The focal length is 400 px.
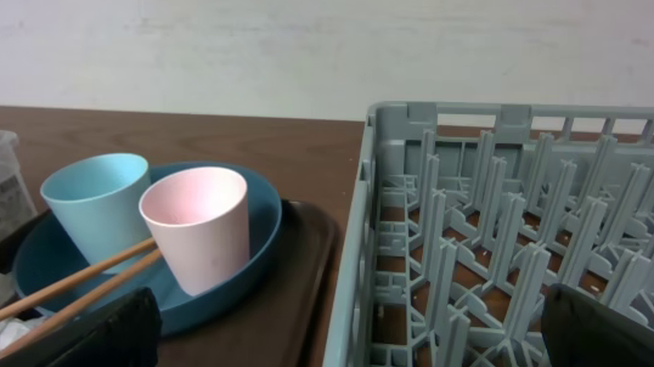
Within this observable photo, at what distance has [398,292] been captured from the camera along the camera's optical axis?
0.982ft

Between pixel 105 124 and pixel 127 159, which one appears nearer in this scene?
pixel 127 159

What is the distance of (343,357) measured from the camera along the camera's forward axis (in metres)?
0.159

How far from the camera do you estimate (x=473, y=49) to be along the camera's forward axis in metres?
0.509

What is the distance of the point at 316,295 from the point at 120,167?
196 millimetres

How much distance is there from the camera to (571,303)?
8.3 centimetres

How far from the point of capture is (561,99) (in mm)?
520

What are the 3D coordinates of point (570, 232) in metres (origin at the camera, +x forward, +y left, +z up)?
(0.359, -0.228, -0.046)

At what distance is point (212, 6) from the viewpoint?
1.809 ft

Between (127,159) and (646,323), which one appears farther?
(127,159)

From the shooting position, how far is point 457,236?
0.364 metres

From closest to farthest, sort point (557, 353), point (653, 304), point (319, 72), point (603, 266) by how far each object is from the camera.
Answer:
point (557, 353), point (653, 304), point (603, 266), point (319, 72)

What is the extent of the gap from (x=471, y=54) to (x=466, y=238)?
0.279 m

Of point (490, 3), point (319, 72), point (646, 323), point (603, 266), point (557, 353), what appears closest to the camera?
point (557, 353)

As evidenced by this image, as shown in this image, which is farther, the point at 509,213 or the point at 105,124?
the point at 105,124

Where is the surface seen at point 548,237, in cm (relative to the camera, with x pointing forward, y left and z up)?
(34.1, -19.7, -4.8)

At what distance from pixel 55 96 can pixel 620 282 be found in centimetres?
82.1

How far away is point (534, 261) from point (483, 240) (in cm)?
12.0

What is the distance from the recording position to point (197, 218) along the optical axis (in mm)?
320

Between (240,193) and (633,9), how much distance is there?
1.661 ft

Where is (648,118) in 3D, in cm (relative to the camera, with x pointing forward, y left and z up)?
(36.3, -31.0, 6.2)

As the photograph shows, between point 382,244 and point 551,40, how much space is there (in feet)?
1.179

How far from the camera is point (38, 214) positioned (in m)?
0.422
